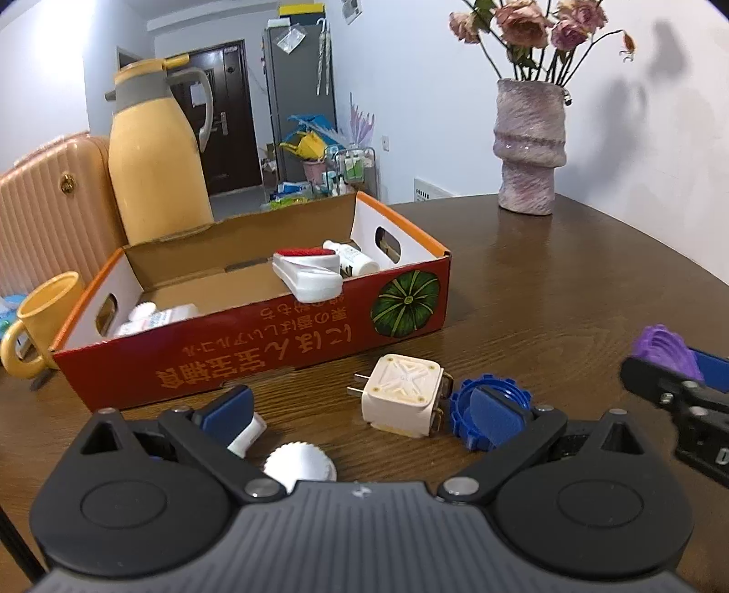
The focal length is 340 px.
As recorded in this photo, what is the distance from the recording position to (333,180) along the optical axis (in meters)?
2.097

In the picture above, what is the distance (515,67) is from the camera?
0.404m

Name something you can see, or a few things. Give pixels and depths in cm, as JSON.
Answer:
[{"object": "blue toothed cap", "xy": [490, 418], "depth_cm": 11.9}, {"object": "white charger plug", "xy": [401, 397], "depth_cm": 18.9}, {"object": "red cardboard box", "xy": [255, 346], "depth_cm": 23.2}, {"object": "white ribbed cap", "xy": [300, 462], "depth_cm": 17.1}]

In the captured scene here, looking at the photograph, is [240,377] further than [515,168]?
No

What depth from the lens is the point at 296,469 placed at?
0.550 ft

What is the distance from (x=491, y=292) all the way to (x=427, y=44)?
1.236m

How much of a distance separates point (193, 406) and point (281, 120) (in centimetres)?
286.3

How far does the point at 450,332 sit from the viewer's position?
0.286 metres

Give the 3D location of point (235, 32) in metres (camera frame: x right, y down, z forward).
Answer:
(-1.630, -3.479, 3.083)

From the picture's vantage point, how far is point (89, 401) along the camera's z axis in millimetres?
204

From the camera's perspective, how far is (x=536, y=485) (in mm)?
55

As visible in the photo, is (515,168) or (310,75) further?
(310,75)

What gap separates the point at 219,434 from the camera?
0.346 feet

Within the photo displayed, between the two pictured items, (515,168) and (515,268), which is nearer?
(515,268)

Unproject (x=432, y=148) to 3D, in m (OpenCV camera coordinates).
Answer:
(0.283, -0.634, 1.270)

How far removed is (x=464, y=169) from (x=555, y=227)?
70.2 centimetres

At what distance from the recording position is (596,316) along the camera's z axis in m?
0.283

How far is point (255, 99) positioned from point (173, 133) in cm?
425.0
